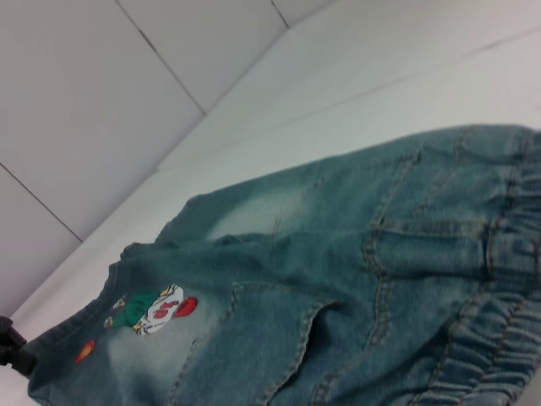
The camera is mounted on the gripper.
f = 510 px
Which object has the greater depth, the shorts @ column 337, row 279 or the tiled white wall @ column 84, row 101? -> The tiled white wall is more distant.
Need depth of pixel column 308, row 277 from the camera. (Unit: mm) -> That's 358 millimetres.
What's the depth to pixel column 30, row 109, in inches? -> Maybe 35.1 inches.
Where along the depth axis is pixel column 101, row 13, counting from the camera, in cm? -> It's roughly 98.0 centimetres from the lens.
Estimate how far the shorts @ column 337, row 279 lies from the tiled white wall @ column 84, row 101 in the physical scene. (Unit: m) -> roughly 0.770 metres
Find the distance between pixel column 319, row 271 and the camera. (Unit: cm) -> It's 35.0 centimetres away.
